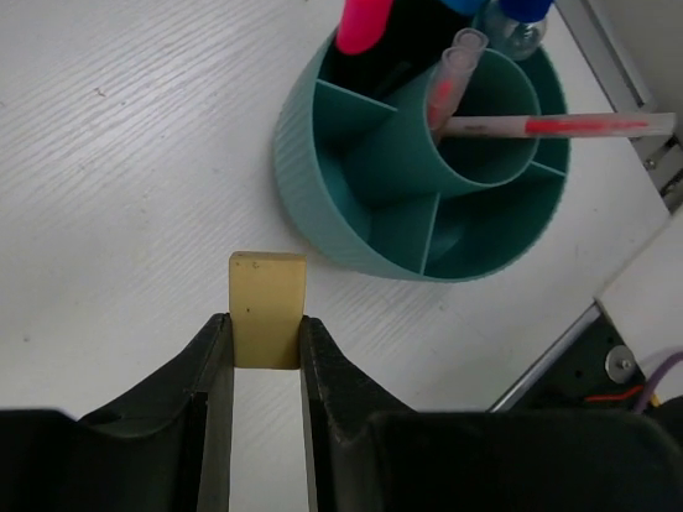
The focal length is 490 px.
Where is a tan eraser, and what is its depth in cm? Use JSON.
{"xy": [267, 322], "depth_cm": 14.2}
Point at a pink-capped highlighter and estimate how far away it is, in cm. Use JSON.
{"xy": [368, 6], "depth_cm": 19.2}
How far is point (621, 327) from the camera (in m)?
0.388
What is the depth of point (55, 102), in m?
0.272
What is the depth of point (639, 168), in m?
0.397
